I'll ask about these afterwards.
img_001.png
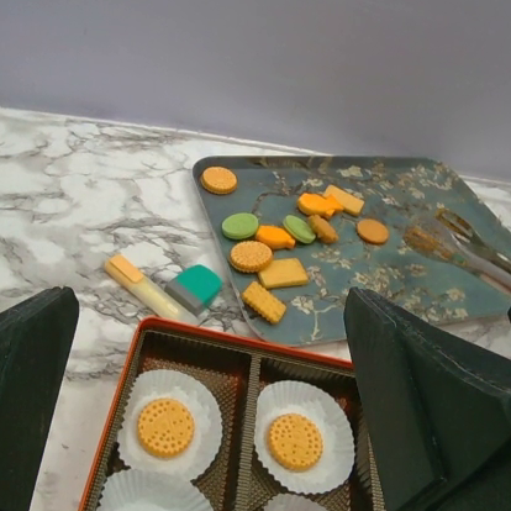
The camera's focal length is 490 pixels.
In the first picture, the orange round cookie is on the left.
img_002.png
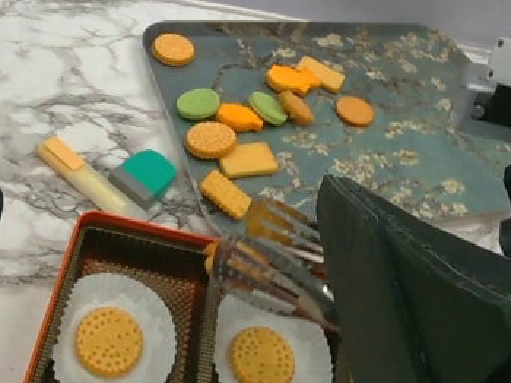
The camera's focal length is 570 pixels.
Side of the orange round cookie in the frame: left.
